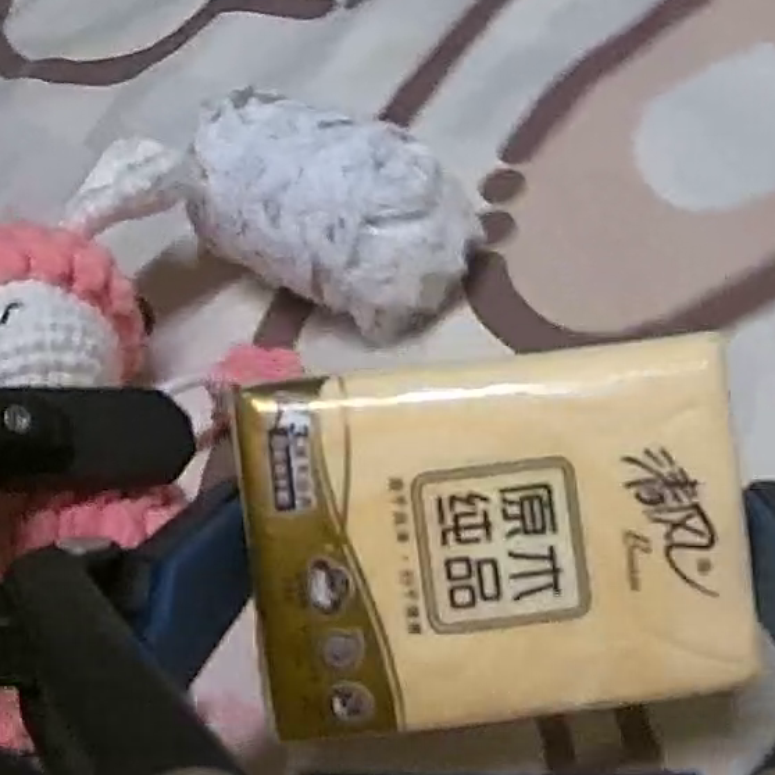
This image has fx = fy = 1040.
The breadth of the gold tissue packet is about 6 centimetres.
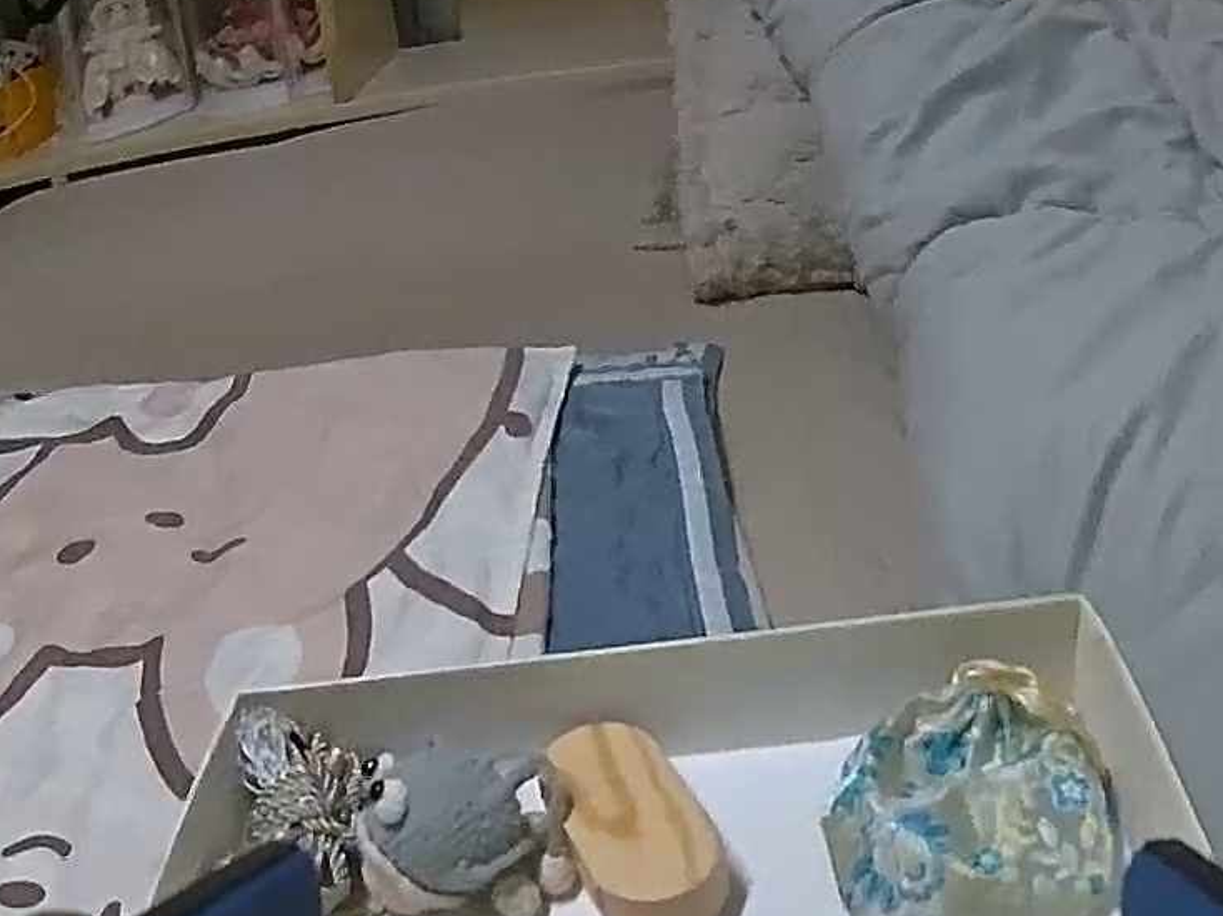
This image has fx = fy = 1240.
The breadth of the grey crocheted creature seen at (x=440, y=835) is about 7 centimetres.
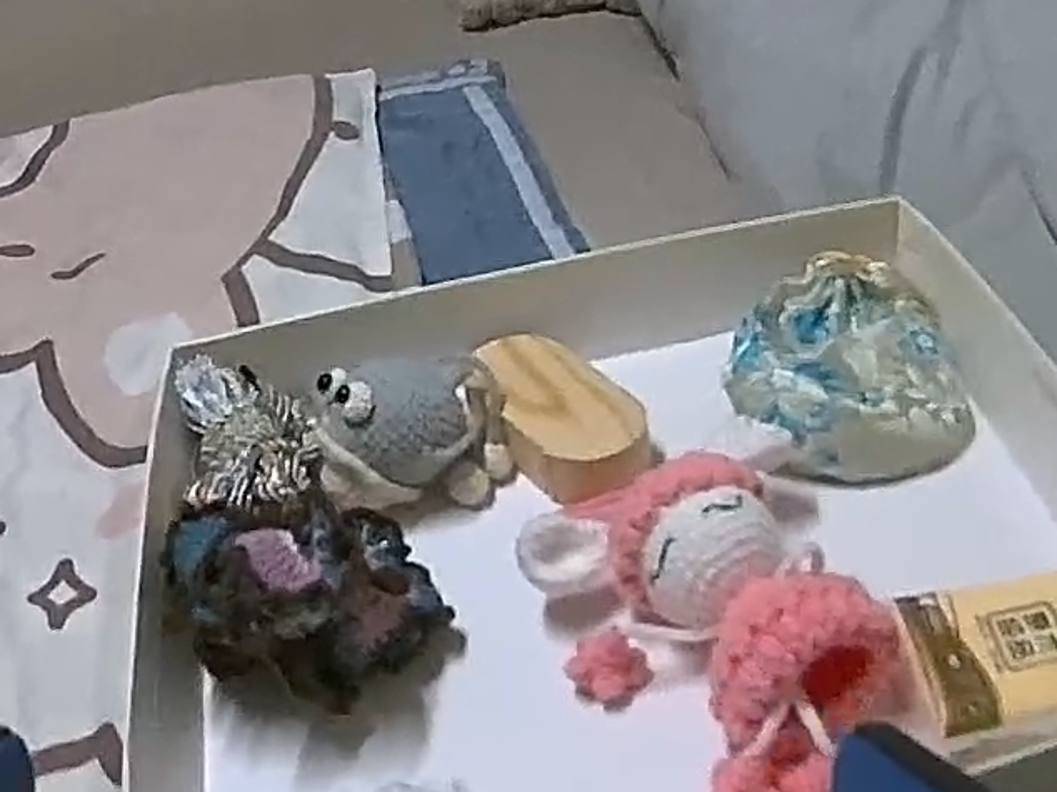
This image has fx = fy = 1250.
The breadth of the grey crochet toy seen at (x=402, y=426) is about 6 centimetres.
